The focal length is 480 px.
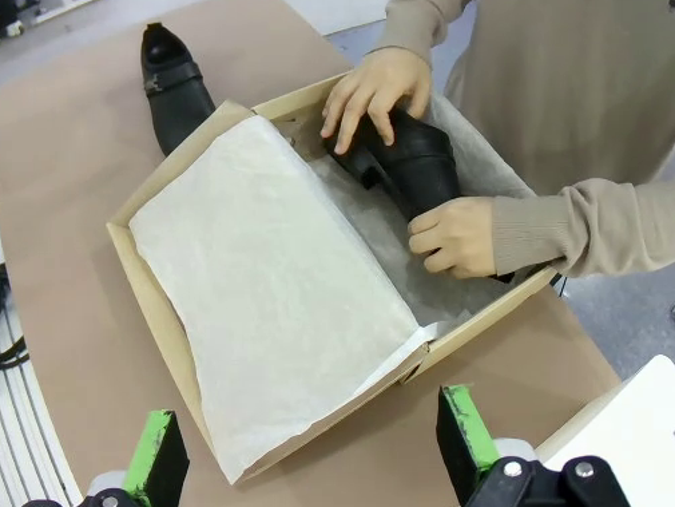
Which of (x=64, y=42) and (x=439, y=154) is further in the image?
(x=64, y=42)

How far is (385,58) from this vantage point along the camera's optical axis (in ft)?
1.65

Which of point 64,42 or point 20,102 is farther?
point 64,42

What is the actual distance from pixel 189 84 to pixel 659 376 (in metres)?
0.66

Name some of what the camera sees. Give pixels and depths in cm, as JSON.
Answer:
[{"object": "cardboard box", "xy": [158, 302], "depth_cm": 51.4}]

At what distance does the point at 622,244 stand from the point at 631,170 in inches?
6.26

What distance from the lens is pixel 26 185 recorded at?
60.4cm

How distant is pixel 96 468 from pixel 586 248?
0.55 m

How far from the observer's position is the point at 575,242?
0.42 m

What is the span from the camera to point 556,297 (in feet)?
1.88

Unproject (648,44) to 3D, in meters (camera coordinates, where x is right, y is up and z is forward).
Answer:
(0.319, 0.209, 0.387)

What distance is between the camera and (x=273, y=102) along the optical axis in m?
0.54

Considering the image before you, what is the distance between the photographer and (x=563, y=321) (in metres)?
0.56

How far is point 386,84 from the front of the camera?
0.49m

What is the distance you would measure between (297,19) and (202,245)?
1.694 ft

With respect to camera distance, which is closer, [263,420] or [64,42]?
[263,420]

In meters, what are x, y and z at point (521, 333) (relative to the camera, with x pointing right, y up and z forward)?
(0.221, -0.096, 0.547)

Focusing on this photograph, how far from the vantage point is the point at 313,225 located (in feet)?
1.53
